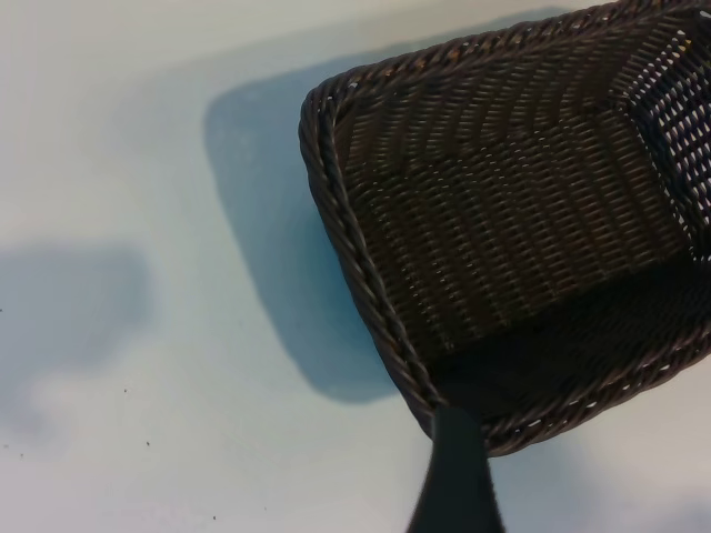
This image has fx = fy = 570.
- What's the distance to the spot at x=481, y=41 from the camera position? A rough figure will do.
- Roughly 32 cm
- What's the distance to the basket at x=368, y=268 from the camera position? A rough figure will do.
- Roughly 28 cm
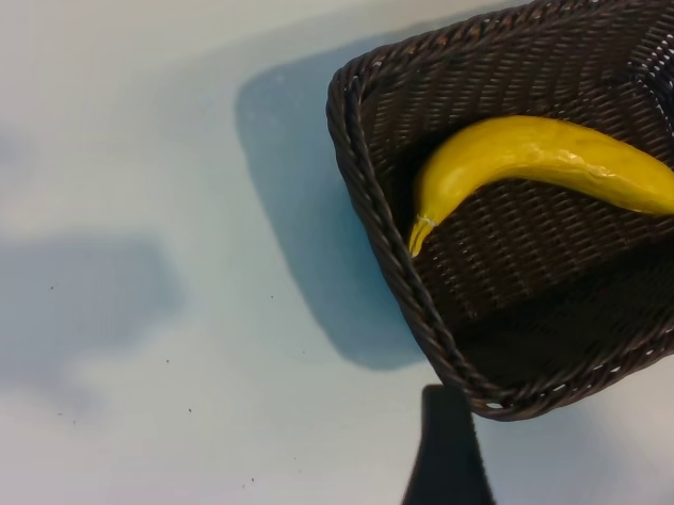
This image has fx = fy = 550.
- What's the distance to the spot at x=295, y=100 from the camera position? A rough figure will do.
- Roughly 38 cm
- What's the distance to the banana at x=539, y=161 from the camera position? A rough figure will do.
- Roughly 35 cm
